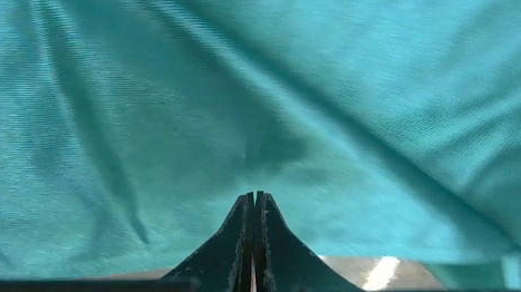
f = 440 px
- Tell me how much farther the gripper must advance to line up with the fabric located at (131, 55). Reply in plain English.
- The fabric: 22 millimeters.
- distance left right from fingers to the fabric? Reply in plain English.
- Should be 36 millimeters left.
